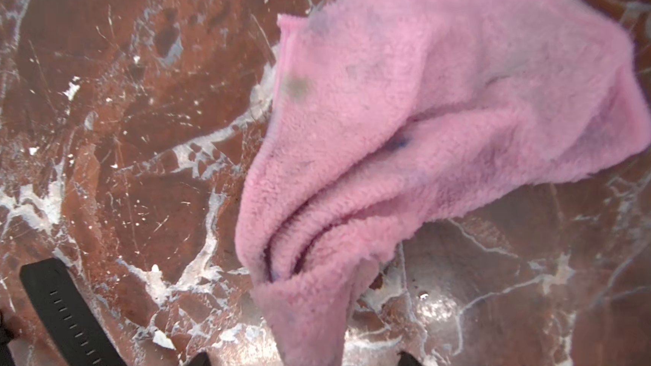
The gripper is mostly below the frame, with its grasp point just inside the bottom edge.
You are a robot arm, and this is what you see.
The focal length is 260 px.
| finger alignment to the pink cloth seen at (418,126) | 0.044 metres to the right, 0.073 metres up. |
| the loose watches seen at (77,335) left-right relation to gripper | Left. |
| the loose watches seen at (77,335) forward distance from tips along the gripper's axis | 0.046 metres. |
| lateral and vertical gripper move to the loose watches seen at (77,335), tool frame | 0.138 metres to the left, 0.042 metres down. |
